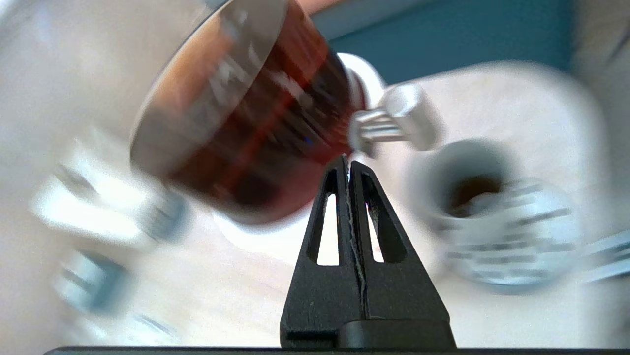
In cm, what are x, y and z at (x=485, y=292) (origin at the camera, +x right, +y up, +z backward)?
(20.0, -12.9, -37.4)

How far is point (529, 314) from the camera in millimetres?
341

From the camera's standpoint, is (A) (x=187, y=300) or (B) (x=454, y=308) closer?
(B) (x=454, y=308)

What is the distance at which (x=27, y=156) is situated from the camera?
2.395ft

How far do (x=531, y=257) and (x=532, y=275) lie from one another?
20 millimetres

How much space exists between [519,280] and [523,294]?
0.046 m

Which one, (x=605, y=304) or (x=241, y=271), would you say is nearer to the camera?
(x=605, y=304)

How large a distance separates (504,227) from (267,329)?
0.384 meters

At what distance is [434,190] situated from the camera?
0.331m

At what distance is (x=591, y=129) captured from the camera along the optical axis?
39.8cm

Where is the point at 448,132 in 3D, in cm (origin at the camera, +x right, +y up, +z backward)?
(20.9, 7.9, -50.5)

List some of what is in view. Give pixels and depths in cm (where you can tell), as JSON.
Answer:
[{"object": "cup", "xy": [473, 193]}, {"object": "tap", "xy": [393, 123], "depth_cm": 23.1}]

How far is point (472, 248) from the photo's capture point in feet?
1.189

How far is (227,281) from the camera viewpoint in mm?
633

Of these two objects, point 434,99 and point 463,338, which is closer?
point 463,338

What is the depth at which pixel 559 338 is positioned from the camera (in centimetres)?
31.9

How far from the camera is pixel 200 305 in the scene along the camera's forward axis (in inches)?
25.37

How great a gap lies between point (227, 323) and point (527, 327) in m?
0.465
